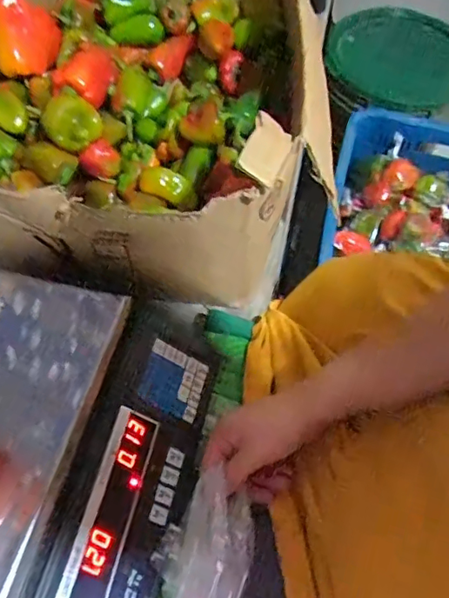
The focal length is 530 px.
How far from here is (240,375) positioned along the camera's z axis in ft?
1.759

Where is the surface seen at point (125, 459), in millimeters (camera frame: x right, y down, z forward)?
(-80, 131, 435)

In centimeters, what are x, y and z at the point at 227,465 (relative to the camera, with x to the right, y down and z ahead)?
(0.3, 14.6, 46.6)

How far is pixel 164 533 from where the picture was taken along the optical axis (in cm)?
43.2

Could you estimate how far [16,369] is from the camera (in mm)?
748

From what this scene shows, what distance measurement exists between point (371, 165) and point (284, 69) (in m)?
0.263

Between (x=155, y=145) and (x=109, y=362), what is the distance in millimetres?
342

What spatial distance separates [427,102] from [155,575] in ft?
4.036

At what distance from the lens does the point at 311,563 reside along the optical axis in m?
0.407

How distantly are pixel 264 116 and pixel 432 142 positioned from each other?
602 millimetres

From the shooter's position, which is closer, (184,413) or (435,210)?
(184,413)

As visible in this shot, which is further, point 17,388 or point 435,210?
point 435,210

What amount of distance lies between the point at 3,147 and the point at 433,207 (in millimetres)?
724

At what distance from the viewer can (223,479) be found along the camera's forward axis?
18.07 inches

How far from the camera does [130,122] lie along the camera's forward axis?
2.135 feet

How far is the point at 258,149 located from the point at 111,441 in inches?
10.47

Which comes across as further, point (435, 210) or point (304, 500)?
point (435, 210)

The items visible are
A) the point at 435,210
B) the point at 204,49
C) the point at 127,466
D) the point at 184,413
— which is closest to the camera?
the point at 127,466

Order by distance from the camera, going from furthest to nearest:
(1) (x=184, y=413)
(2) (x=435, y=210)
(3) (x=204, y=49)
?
(2) (x=435, y=210) > (3) (x=204, y=49) > (1) (x=184, y=413)

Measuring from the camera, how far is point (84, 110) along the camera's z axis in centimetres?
57.8

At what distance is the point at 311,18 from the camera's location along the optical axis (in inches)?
31.18

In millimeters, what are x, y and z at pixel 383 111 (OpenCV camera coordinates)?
(285, -336, 936)

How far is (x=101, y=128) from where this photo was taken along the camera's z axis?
1.920ft
